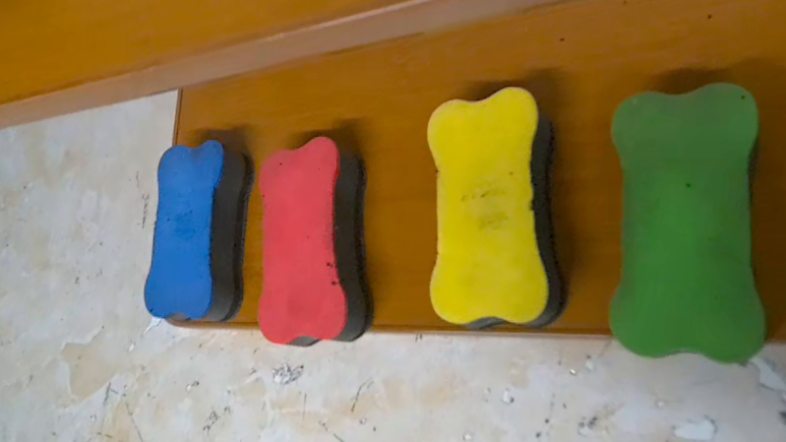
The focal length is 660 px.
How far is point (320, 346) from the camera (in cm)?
26.2
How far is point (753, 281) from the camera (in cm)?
16.8
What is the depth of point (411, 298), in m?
0.24
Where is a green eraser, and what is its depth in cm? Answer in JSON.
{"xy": [684, 304], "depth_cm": 17.5}
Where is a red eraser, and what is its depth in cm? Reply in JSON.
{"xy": [310, 181], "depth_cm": 24.8}
